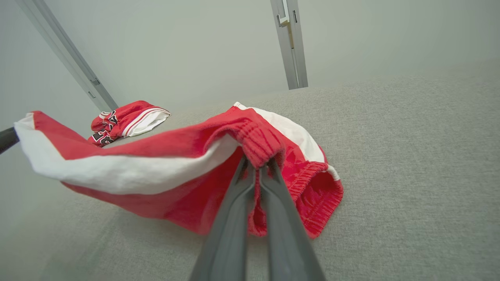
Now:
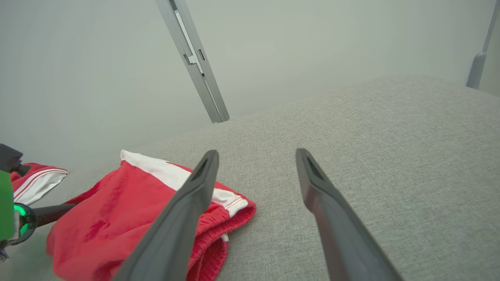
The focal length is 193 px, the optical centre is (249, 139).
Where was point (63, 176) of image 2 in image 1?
[166, 116]
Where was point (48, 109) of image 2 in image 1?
[149, 61]
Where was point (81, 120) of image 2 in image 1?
[173, 74]
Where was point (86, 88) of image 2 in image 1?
[182, 44]
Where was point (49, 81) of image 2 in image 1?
[154, 35]
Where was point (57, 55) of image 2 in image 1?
[163, 11]
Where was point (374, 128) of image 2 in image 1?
out of view
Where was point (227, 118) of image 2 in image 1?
[305, 88]
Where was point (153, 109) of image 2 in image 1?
[236, 70]
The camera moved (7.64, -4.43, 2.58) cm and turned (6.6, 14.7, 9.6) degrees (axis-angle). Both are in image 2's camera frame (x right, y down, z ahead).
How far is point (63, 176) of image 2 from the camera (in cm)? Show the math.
Same point in image 1: (166, 116)
Lens distortion: too large to triangulate
Depth ~ 44.7 cm
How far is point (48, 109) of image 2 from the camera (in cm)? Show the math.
Same point in image 1: (149, 61)
Lens distortion: too large to triangulate
Depth ~ 70.4 cm
